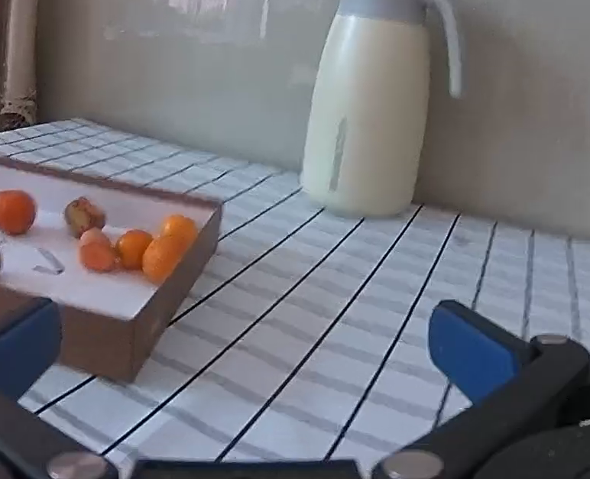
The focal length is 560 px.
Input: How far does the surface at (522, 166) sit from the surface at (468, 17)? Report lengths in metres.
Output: Close to 0.19 meters.
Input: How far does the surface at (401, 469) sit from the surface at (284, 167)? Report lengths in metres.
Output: Close to 0.72 meters.
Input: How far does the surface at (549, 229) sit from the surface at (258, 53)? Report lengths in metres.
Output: Close to 0.44 meters.
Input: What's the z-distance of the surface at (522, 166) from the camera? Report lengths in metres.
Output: Somewhere near 0.64 meters.
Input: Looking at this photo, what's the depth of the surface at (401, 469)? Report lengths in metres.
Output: The depth is 0.06 meters.
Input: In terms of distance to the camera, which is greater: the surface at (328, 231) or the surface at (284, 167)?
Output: I think the surface at (284, 167).
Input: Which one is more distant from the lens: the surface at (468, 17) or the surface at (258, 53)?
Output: The surface at (258, 53), it's more distant.
